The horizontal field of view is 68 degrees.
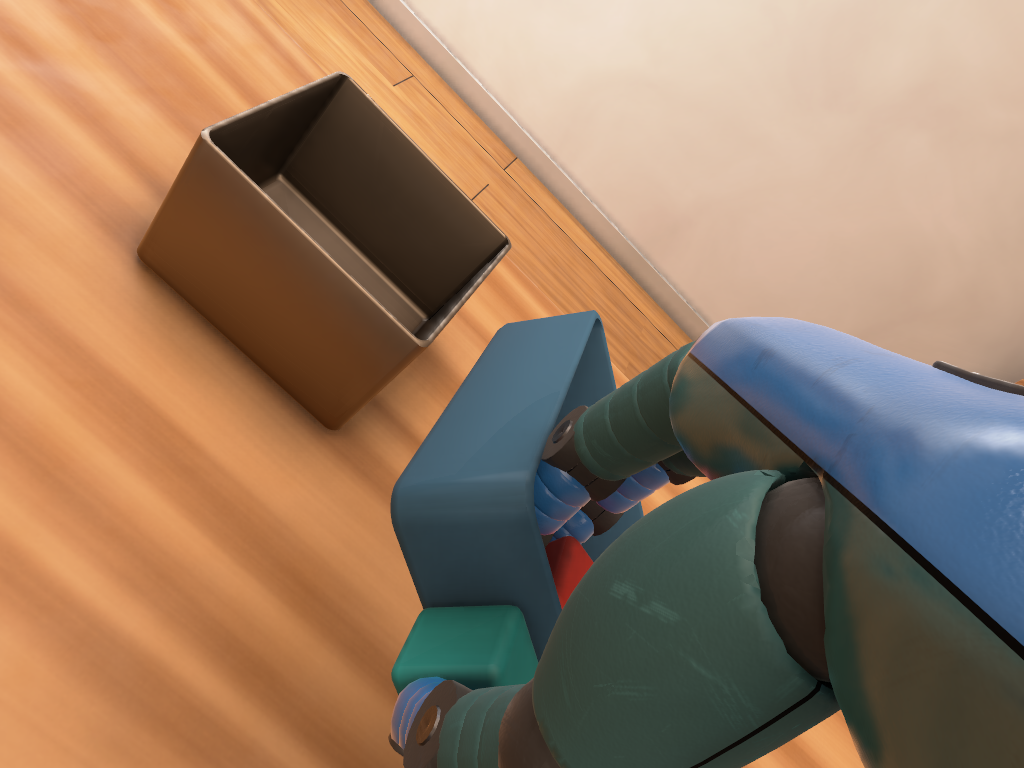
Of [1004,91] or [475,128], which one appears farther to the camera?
[475,128]

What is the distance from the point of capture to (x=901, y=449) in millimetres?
74

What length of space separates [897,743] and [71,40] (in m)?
0.487

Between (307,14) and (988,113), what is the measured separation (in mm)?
1750

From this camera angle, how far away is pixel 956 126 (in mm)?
1936

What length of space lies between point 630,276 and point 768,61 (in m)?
0.733

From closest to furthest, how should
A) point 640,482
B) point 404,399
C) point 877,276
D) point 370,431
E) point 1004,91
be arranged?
1. point 640,482
2. point 370,431
3. point 404,399
4. point 1004,91
5. point 877,276

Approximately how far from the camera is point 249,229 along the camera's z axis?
1.091 ft

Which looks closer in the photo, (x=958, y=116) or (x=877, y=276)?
(x=958, y=116)

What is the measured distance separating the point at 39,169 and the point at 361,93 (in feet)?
0.522

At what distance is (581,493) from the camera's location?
170 mm

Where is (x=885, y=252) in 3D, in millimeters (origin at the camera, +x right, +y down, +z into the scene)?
(1054, -371, 2160)

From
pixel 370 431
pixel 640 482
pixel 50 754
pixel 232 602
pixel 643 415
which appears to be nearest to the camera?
pixel 643 415

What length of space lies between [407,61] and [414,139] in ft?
1.131

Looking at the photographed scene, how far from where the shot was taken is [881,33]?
188.3 cm

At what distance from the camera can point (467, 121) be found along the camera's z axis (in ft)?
7.471

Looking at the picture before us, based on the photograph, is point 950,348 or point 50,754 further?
point 950,348

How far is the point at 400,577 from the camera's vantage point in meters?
0.372

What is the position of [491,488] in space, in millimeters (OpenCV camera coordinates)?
(-4, 22, 165)

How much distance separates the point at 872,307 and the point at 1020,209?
0.437 metres

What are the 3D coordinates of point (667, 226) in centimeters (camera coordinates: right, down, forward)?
(47.4, -48.0, 233.4)

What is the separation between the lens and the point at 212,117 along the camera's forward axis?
44.9cm

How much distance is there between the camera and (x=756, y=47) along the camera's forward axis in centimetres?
199.1
